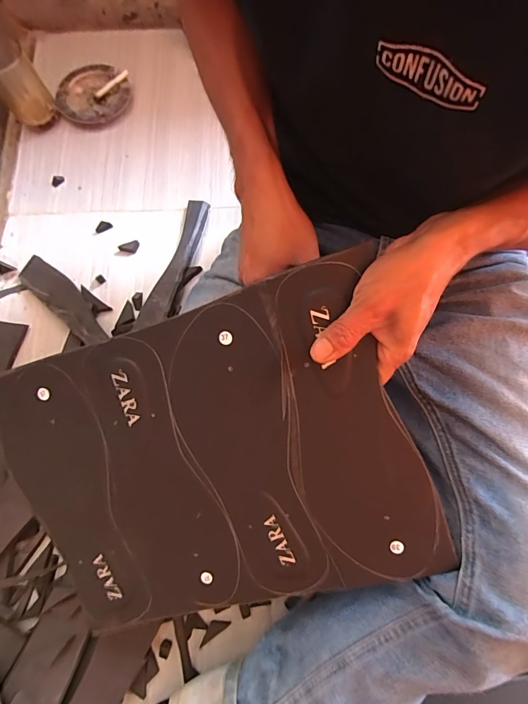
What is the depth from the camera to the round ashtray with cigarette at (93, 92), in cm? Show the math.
Opposite edges: (55, 96), (132, 96)
Actual size across the view ≈ 12.8 cm
Apparent size = 132 − 55 = 77 px
Focal length ≈ 370 px
Depth = focal length × actual size / apparent size = 370 × 12.8 / 77 = 61.5 cm
